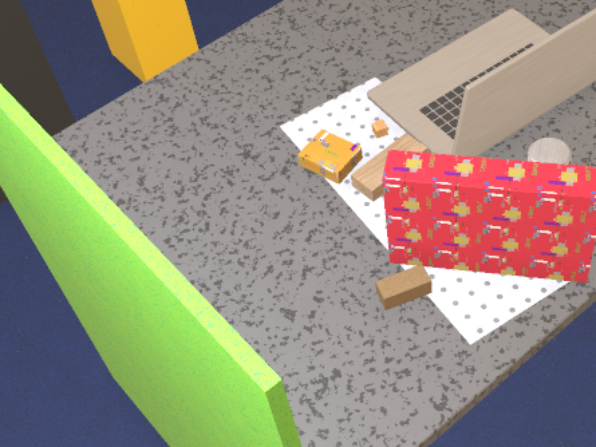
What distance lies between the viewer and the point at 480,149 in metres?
1.57

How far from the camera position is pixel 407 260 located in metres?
1.45

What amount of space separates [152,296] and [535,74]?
0.73 m

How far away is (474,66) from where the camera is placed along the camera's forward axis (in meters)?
1.70

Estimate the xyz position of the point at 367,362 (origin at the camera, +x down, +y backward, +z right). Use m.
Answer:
(0.200, -1.367, 0.100)

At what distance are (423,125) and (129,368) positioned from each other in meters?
0.73

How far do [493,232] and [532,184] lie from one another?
4.29 inches

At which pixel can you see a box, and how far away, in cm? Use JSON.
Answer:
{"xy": [492, 214], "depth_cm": 132.2}

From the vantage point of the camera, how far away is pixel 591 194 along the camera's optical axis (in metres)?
1.25

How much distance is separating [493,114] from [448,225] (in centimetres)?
23.9

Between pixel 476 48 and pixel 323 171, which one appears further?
pixel 476 48

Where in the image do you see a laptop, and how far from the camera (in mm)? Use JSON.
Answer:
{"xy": [508, 87], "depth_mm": 1451}

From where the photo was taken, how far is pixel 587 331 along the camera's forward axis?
86.22 inches

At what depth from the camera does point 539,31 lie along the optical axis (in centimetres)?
173.8

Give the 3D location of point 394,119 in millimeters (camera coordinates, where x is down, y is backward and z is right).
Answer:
(-181, -1650, 168)

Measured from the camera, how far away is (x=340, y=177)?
1576mm

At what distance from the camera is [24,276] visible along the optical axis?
8.265ft
